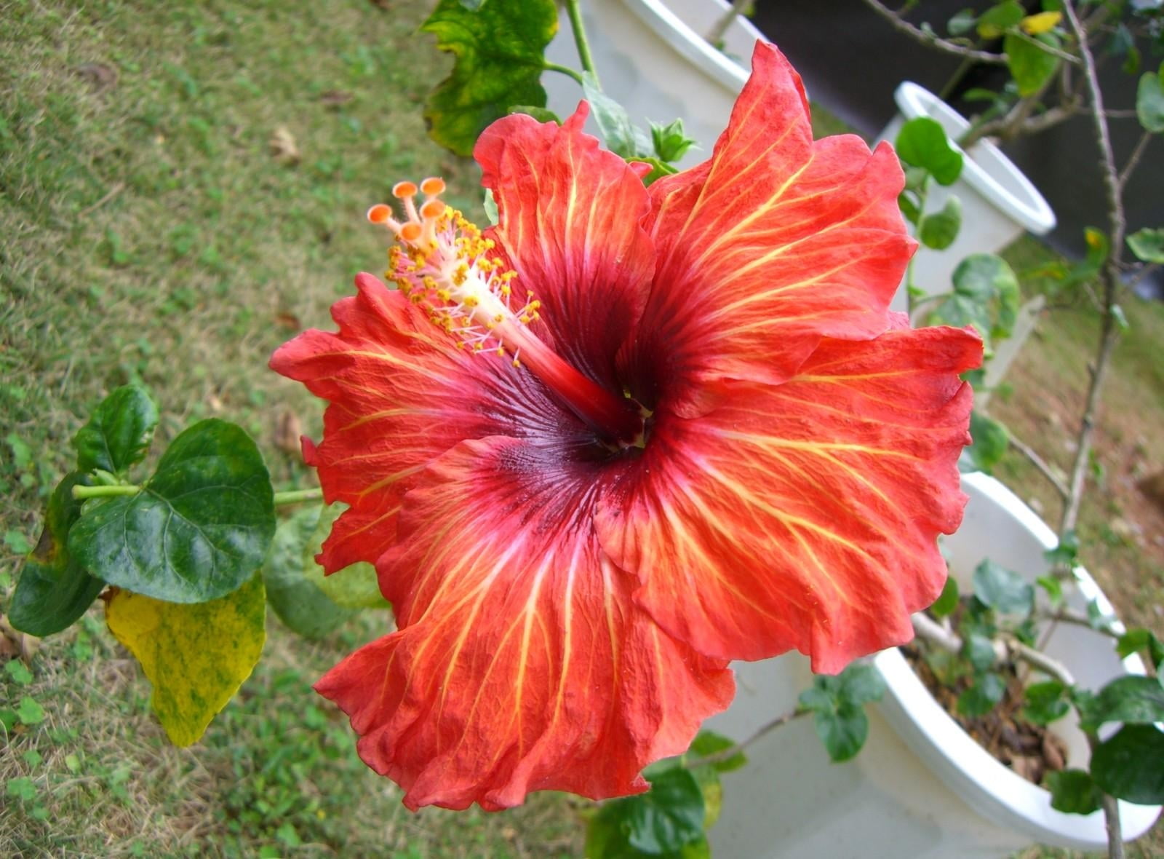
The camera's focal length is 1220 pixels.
> The green leaf near [185, 520]: how wide?
~44 mm.
> how long the flower center near [487, 304] is?
~74 mm.
> how wide the hibiscus petal near [515, 643] is?
~67 mm.
> What's the camera depth reading for the green leaf near [185, 520]?
~274 mm.
